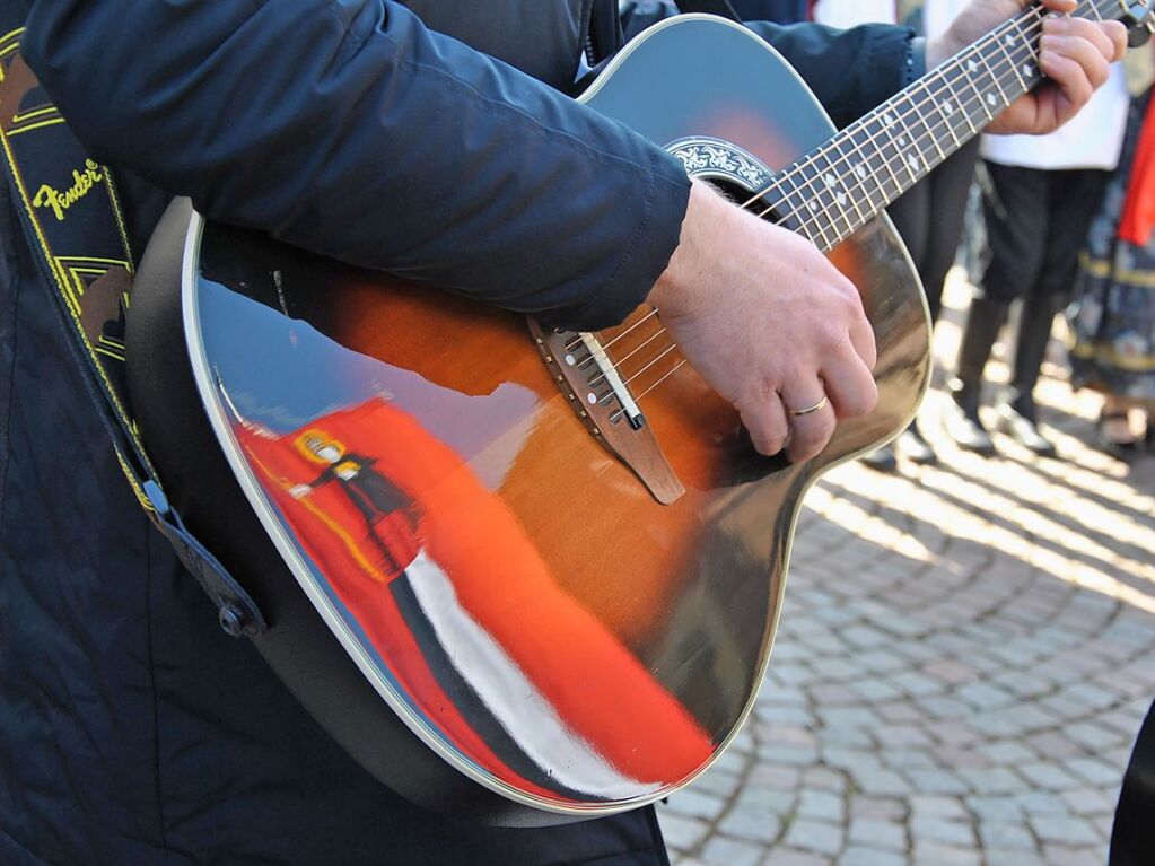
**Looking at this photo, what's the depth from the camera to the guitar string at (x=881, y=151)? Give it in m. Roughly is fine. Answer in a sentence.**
From the lens, the guitar string at (x=881, y=151) is about 1.41 metres away.

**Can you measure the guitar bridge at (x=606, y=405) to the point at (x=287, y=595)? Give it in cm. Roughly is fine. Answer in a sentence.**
From the guitar bridge at (x=606, y=405) to the point at (x=287, y=595) it is 28 centimetres.

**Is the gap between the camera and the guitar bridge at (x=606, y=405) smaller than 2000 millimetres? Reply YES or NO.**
YES.

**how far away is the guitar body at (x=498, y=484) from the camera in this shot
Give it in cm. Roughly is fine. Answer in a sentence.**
The z-distance from the camera to the guitar body at (x=498, y=484) is 113 centimetres.

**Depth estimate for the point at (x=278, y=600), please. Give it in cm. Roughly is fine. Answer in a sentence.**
The depth of the point at (x=278, y=600) is 105 centimetres.

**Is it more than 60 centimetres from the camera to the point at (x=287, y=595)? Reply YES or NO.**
YES.

